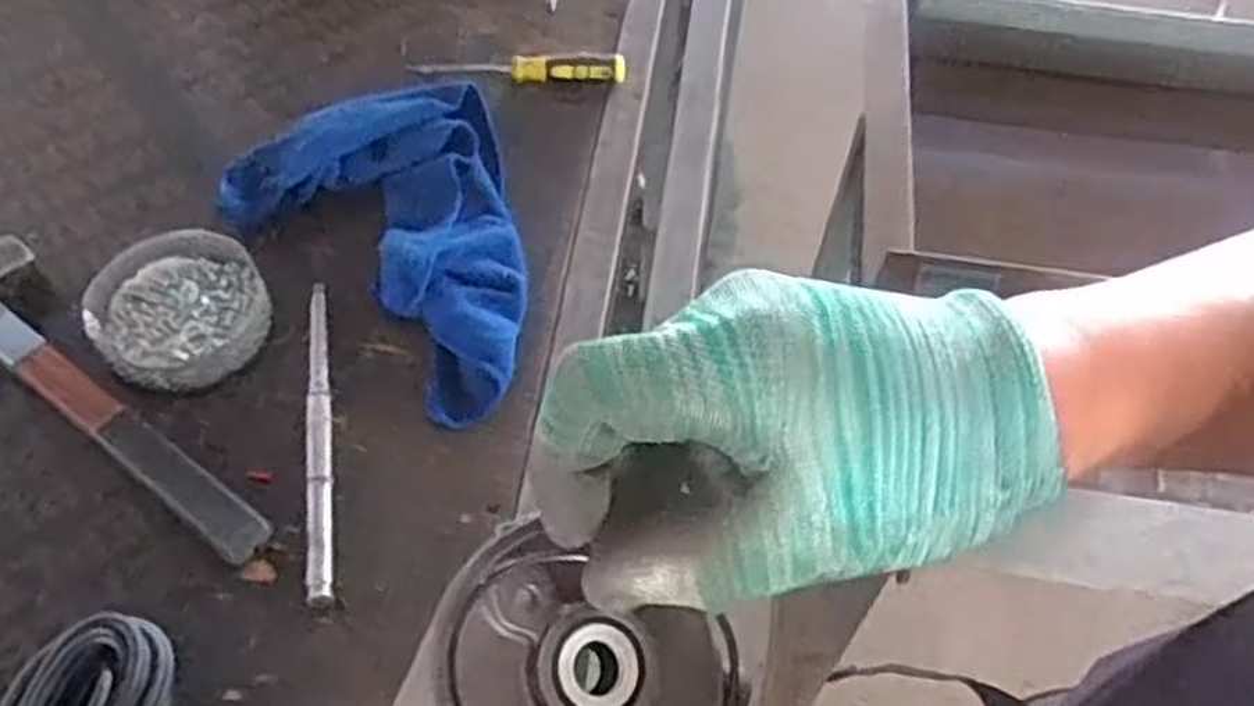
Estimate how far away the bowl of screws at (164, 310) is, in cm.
76.4
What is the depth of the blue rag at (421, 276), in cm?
82.2
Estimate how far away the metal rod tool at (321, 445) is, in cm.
70.9
